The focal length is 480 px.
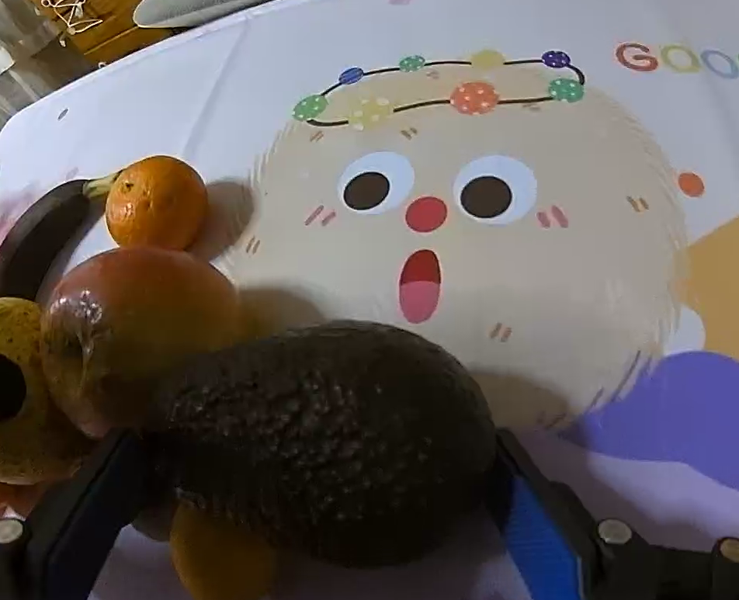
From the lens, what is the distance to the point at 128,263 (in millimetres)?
122

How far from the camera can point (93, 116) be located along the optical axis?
0.958ft

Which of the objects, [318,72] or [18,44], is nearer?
[318,72]

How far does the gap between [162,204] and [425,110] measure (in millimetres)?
113

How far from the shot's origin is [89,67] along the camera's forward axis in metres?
1.22

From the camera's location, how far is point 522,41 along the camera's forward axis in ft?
0.62

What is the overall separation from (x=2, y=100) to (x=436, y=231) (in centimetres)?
169.0

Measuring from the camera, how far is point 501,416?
12.7 cm

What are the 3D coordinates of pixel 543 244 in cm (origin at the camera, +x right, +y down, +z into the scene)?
(5.6, -1.7, 14.5)

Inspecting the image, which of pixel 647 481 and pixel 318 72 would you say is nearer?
pixel 647 481

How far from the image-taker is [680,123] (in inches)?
5.77

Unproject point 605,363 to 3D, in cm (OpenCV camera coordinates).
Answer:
(6.8, 1.8, 12.4)

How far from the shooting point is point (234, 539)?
0.352 ft

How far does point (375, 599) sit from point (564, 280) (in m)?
0.11

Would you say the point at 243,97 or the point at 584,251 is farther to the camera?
the point at 243,97

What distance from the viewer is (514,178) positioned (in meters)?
0.16

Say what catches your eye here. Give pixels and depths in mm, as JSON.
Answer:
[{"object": "avocado", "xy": [324, 428], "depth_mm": 88}, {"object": "cartoon tablecloth", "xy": [540, 250], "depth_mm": 145}]

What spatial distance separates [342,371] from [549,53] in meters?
0.17
